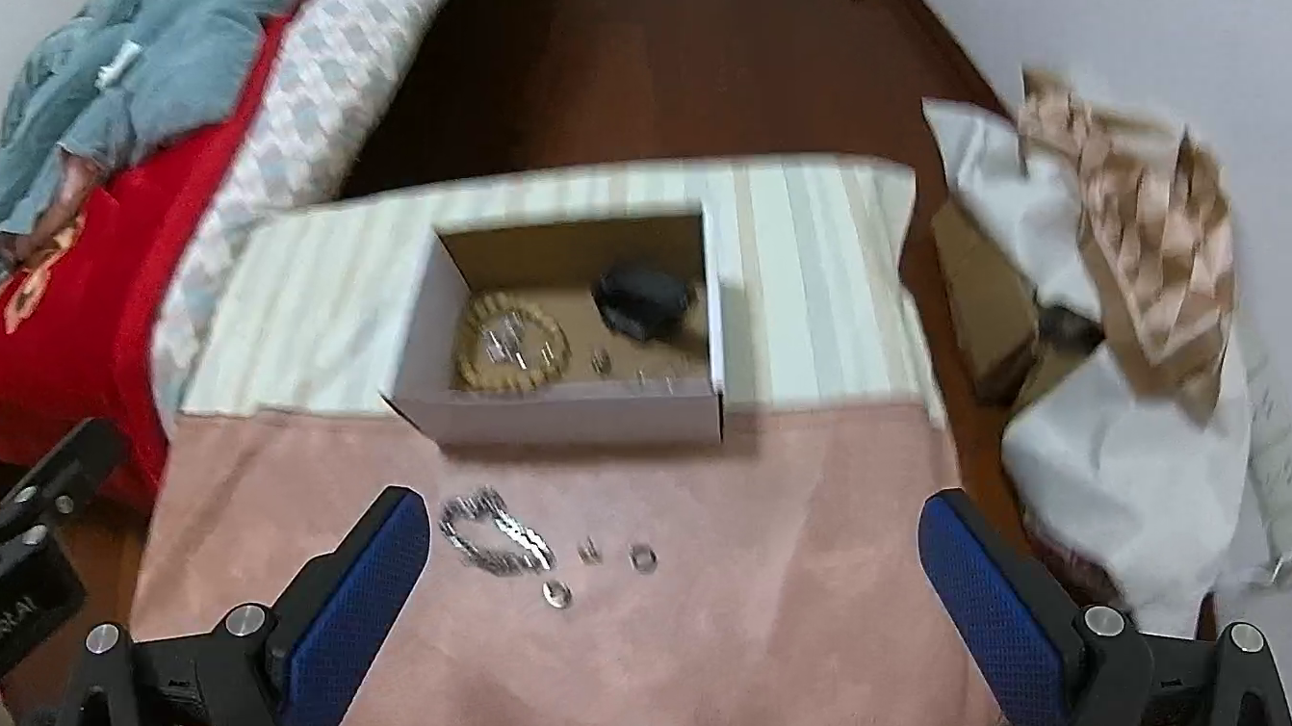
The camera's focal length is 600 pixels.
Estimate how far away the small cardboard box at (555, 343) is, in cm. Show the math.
Real size ≈ 13.6 cm
Opposite edges: (553, 223), (557, 444)
Apparent size = √((557 - 553)² + (444 - 223)²) = 221 px
Distance from the camera = focal length · real size / apparent size = 600 · 13.6 / 221 = 36.9 cm
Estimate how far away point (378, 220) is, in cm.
47.6
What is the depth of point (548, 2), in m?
1.596
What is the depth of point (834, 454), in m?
0.330
